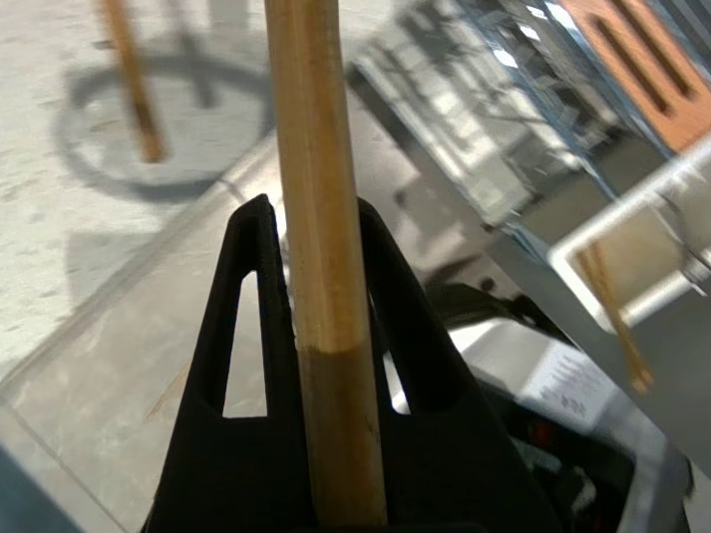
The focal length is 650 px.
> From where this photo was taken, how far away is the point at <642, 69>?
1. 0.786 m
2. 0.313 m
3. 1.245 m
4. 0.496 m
4
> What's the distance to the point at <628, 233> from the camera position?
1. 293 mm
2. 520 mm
2
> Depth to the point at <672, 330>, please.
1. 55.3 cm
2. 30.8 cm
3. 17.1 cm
1
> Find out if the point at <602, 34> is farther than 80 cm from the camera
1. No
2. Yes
1
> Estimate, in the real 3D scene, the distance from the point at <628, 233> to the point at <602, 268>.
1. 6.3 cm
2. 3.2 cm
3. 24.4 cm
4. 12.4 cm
2
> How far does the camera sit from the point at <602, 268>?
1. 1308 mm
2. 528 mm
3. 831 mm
2
